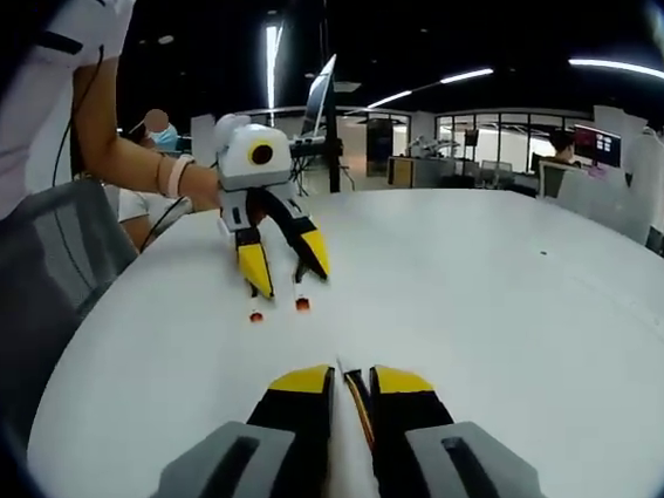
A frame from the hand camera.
Query: Point to the tabletop, then give the depth in metres. (Use "absent" if it's out of view.)
Result: x=525, y=302, 0.174 m
Query: Camera-wise, the spot at x=353, y=401 or the spot at x=519, y=315, which is closer?
Result: spot at x=353, y=401
